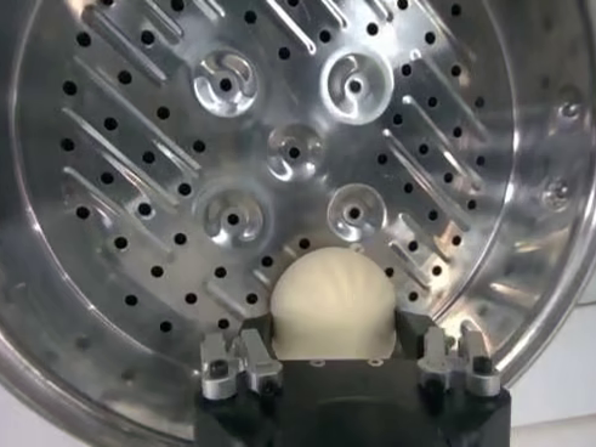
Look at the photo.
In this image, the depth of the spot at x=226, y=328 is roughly 24.4 centimetres.
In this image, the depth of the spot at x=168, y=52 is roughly 21.1 centimetres.
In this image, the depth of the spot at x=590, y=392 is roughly 47.2 centimetres.
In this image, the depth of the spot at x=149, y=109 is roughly 21.6 centimetres.
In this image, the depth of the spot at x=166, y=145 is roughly 22.0 centimetres.
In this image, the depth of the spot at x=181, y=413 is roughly 21.3 centimetres.
